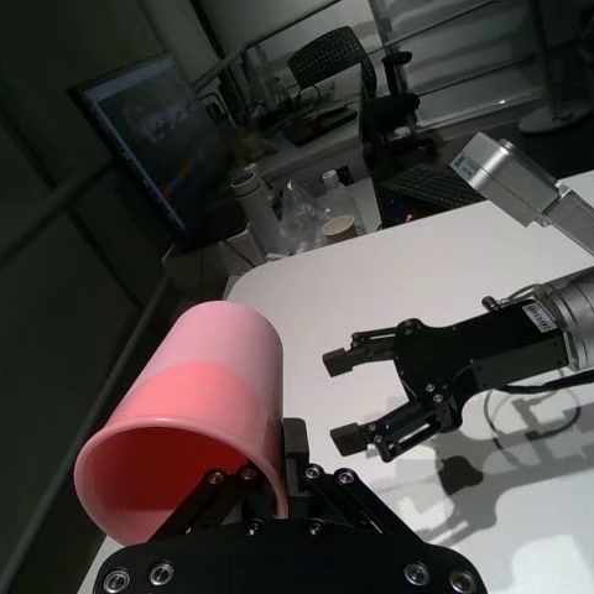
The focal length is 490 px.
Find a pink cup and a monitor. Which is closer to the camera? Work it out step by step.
Pink cup: pixel (201, 411), depth ≈ 13.7 cm
Monitor: pixel (146, 111), depth ≈ 111.4 cm
Compare the depths: 13.7 < 111.4
Closer to the camera: pink cup
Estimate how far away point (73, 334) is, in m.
1.221
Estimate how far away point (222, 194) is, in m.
1.450
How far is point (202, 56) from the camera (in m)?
3.009
